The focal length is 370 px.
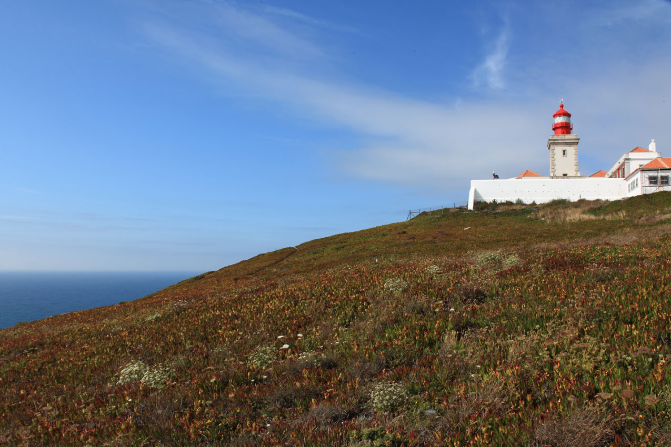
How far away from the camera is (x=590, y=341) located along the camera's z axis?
17.6 ft

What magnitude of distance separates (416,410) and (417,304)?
163 inches

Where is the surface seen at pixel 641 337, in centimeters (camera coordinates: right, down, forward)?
(444, 165, 537)

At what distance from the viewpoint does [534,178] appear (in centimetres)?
6069

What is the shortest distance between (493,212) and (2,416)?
56.5 m

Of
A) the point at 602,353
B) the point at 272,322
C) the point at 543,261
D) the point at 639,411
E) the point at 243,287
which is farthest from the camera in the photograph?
the point at 243,287

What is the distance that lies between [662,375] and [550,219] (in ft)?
144

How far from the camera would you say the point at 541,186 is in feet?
192

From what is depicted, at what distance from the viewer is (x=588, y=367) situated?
184 inches

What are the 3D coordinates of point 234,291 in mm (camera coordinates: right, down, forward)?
(-4851, 3264, 17859)

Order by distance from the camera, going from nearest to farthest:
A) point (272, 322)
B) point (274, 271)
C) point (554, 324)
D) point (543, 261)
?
point (554, 324) → point (272, 322) → point (543, 261) → point (274, 271)

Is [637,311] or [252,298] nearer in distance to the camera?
[637,311]

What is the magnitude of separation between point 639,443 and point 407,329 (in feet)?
13.0

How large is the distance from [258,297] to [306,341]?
17.8 ft

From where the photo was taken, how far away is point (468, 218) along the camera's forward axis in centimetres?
5216

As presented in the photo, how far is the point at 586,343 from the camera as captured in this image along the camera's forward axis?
548 centimetres

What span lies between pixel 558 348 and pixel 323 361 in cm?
365

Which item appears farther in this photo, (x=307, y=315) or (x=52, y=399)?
(x=307, y=315)

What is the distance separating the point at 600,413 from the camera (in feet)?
12.1

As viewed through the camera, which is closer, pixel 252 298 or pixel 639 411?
pixel 639 411

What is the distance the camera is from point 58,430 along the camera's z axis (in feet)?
17.5

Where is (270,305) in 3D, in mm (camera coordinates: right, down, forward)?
(-1872, 2382, 10703)

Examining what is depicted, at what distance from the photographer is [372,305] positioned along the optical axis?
9.15 meters
